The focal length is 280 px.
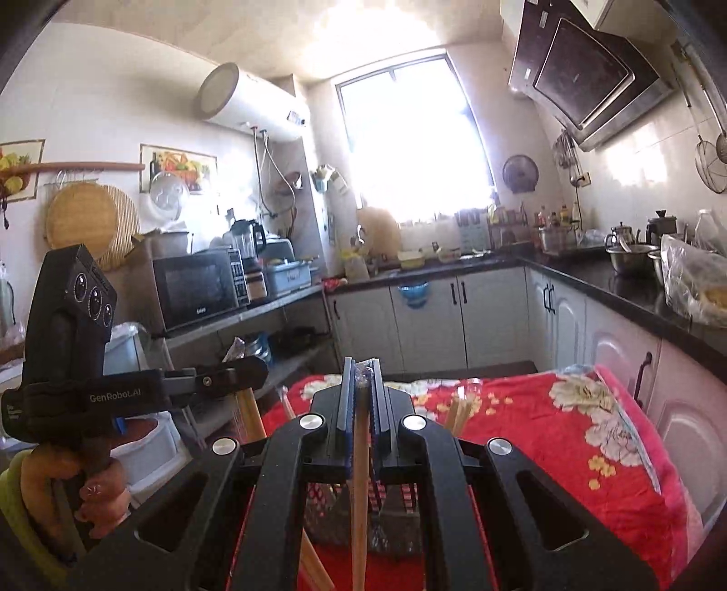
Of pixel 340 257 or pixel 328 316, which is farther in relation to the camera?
pixel 340 257

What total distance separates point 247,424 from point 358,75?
114.68 inches

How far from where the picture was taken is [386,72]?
6.596ft

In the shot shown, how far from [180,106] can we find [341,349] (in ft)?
6.54

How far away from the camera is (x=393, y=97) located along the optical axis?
80.32 inches

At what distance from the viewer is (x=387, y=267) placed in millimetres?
2142

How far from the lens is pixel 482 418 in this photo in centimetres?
43.7

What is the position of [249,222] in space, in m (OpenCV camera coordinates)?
(-0.567, -0.386, 1.297)

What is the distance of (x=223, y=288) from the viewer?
1.09 m

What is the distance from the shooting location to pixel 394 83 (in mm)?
2012

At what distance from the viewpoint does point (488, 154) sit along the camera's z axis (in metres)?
1.79

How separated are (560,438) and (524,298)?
4.239 ft

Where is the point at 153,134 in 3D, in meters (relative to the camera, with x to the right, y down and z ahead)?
(-1.151, -0.909, 1.010)

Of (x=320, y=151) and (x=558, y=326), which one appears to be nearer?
(x=558, y=326)

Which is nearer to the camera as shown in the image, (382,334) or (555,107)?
(555,107)

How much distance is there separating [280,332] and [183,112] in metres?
1.62

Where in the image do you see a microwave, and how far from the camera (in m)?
(196, 287), 0.948 m

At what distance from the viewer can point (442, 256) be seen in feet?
6.23
